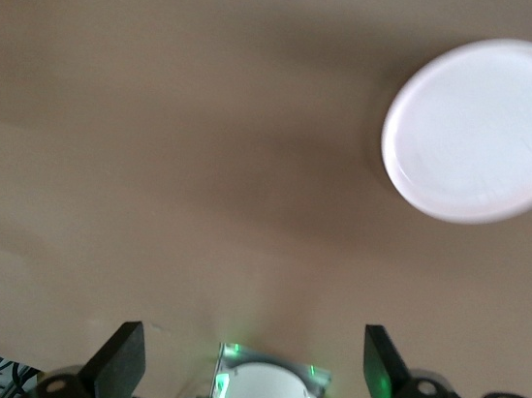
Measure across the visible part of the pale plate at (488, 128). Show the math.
Actual span: about 19.0 cm
Edges: (485, 41), (485, 222)
Apparent span = 222 - 41 = 181 px
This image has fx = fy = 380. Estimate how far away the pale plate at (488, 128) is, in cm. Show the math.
Depth = focal length * actual span / apparent span = 380 * 19.0 / 181 = 39.9 cm
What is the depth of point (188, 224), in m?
0.507
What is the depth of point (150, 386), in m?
0.742
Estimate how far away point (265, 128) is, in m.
0.417
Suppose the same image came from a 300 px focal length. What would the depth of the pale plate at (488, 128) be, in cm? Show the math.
Depth = focal length * actual span / apparent span = 300 * 19.0 / 181 = 31.5 cm
